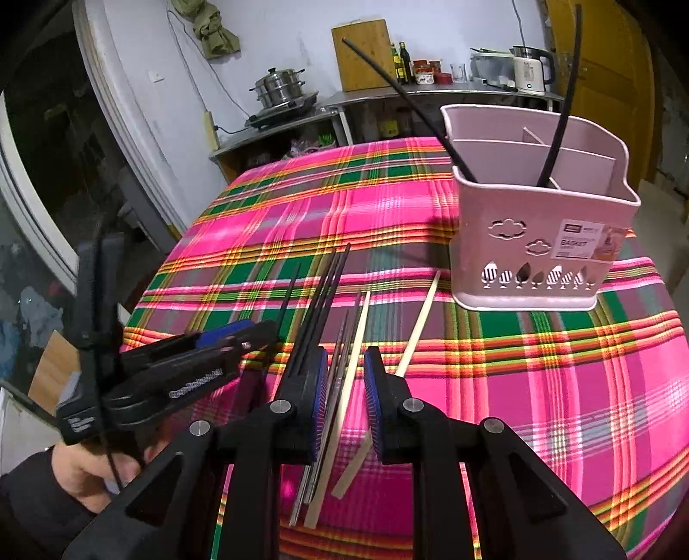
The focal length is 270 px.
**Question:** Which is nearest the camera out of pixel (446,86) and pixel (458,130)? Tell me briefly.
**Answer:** Closer: pixel (458,130)

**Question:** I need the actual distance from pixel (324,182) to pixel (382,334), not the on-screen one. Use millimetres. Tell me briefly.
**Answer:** 305 mm or so.

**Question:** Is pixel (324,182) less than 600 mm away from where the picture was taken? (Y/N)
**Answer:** Y

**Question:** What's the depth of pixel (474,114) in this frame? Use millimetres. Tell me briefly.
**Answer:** About 162 mm.

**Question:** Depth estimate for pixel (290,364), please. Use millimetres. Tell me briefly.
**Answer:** It's roughly 212 mm from the lens.

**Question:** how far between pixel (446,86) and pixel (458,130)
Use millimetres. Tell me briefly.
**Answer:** 1174 mm

